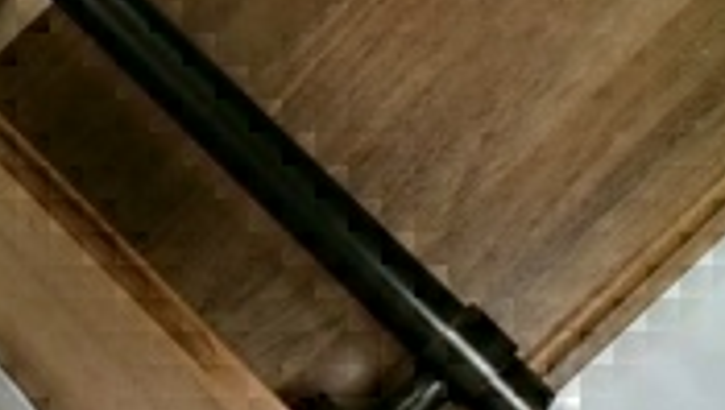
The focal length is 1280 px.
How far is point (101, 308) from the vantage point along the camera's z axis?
427mm

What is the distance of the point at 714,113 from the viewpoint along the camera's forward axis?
1.506ft

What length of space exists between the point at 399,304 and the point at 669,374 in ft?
0.420

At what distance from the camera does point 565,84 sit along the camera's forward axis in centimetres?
45.9

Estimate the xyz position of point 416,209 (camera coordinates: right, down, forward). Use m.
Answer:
(0.019, 0.002, 0.452)

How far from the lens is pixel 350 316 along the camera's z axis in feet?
1.457

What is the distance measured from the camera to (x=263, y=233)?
0.448m

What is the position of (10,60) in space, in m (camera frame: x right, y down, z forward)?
(-0.127, -0.053, 0.453)

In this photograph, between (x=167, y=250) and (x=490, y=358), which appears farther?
(x=167, y=250)

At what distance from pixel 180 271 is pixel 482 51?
132mm

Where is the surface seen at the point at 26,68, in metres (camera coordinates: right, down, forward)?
(-0.121, -0.050, 0.452)

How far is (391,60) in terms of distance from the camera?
0.459 m

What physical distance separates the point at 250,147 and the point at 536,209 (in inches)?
4.65

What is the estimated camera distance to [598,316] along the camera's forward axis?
0.449 m

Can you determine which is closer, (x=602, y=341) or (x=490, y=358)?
(x=490, y=358)

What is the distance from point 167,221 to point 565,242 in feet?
0.454

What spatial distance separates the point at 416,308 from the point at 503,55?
0.403 feet

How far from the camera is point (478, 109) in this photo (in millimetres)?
457

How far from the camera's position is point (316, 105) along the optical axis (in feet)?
1.496

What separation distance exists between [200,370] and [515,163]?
0.519 feet
